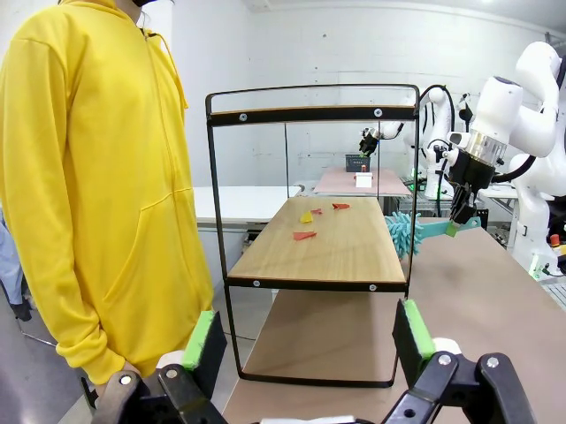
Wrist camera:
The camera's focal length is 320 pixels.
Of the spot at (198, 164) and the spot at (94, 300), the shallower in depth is the spot at (94, 300).
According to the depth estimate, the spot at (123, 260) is 43.2 centimeters from the camera.
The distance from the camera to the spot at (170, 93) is 53.8 centimeters.
